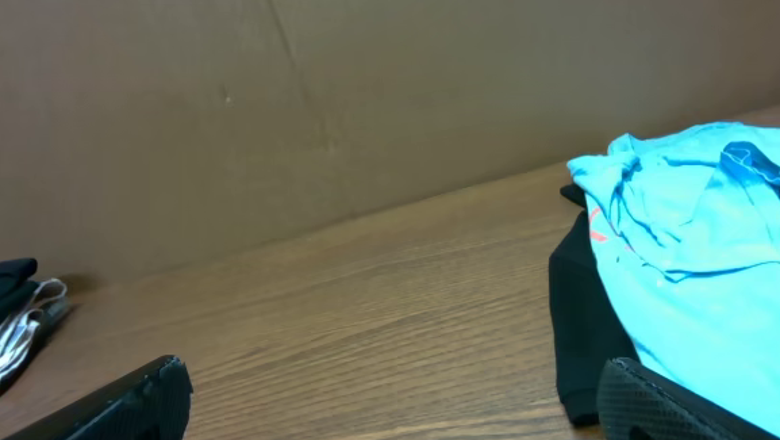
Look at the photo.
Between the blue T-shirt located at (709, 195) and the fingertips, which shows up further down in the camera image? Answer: the fingertips
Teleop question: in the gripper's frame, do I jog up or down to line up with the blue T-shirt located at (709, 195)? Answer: down
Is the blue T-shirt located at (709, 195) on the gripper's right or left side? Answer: right
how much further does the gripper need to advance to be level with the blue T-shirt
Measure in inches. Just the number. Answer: 11.3
